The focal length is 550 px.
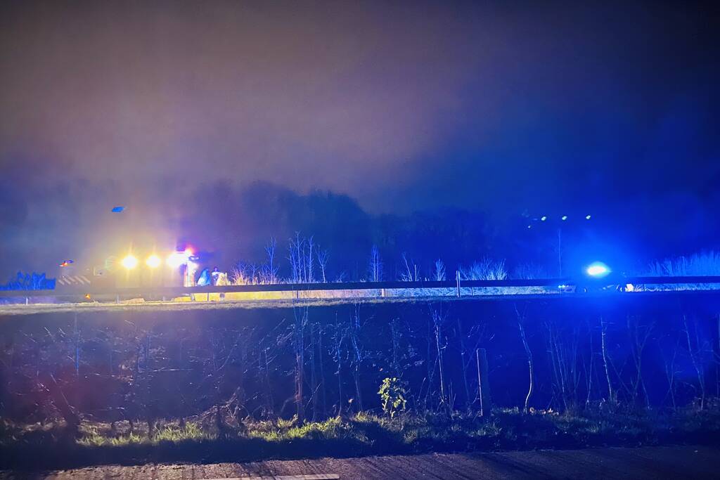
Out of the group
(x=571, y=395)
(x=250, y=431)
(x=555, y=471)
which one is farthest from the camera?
(x=571, y=395)

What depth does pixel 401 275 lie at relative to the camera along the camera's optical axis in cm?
1995

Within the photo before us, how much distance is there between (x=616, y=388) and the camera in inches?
470

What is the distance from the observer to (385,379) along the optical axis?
36.4 ft

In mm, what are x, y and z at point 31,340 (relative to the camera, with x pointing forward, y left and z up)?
(10758, 6412, -1961)

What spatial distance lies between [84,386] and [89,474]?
11.4 ft

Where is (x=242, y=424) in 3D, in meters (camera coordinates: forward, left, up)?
(10.31, 2.19, -3.44)

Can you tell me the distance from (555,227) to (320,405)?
2828 centimetres

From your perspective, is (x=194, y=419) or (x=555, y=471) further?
(x=194, y=419)

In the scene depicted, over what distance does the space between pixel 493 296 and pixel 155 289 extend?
7.95 metres

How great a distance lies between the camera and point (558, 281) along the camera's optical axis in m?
14.6

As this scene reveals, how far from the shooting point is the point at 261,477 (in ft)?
23.6

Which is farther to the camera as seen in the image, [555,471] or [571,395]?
[571,395]

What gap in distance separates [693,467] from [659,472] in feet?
2.14

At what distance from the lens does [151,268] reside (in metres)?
19.8

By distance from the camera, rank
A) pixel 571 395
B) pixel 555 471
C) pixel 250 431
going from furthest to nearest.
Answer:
1. pixel 571 395
2. pixel 250 431
3. pixel 555 471

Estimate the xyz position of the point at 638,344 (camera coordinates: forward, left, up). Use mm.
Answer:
(12398, -6268, -2340)

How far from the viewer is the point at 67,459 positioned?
8156 millimetres

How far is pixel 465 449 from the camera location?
865cm

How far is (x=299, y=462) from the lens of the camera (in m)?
8.01

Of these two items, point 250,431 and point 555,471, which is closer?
point 555,471

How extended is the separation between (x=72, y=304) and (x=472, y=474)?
1069 centimetres

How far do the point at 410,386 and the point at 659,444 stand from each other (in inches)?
177
